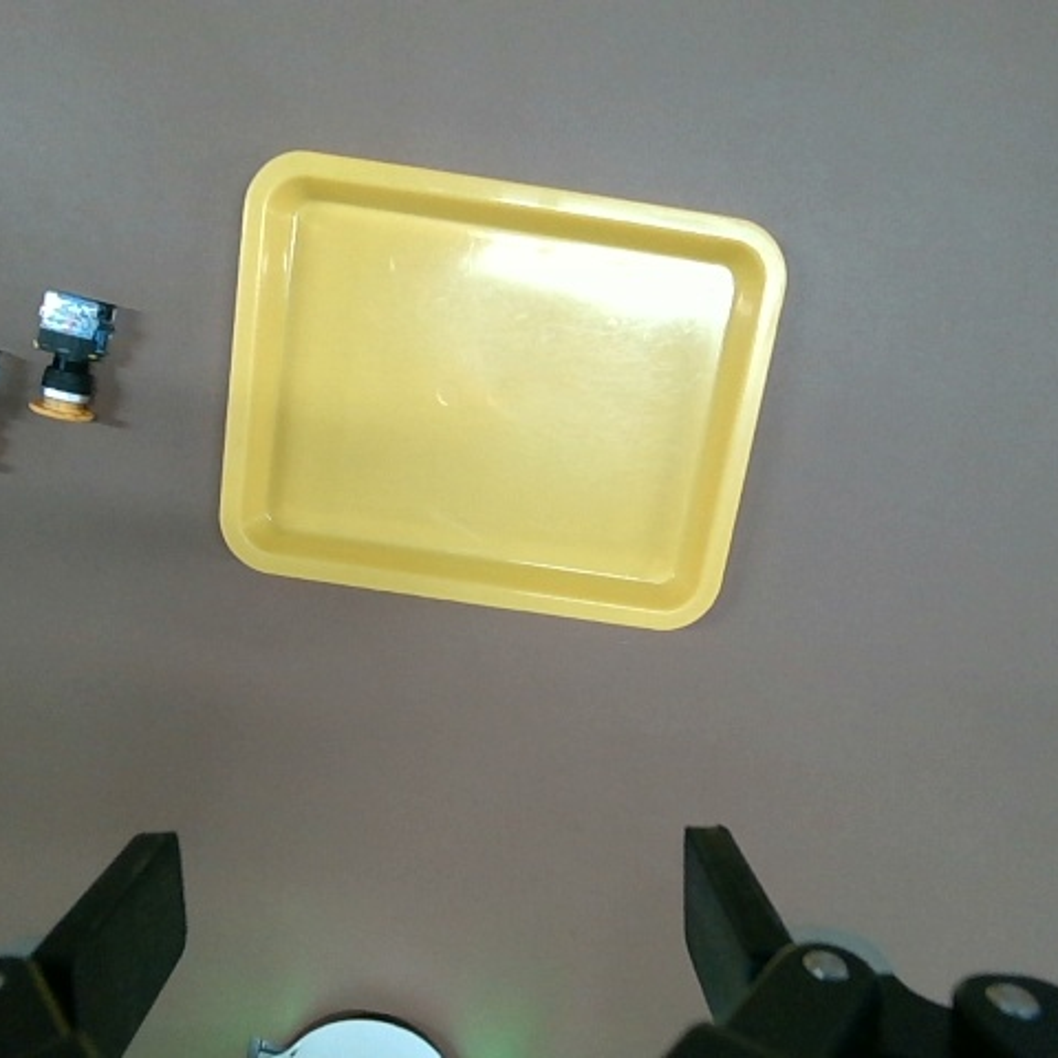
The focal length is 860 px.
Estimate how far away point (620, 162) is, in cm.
52.4
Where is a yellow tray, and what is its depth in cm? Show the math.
Pixel: (466, 580)
Edge pixels: (233, 354), (754, 432)
Size in pixels = √((754 − 233)² + (432 − 354)²) = 527 px
Actual size ≈ 32.9 cm
Distance from the camera = focal length × actual size ÷ size in pixels = 860 × 32.9 ÷ 527 = 53.7 cm
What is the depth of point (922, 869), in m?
0.629
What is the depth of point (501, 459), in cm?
56.9
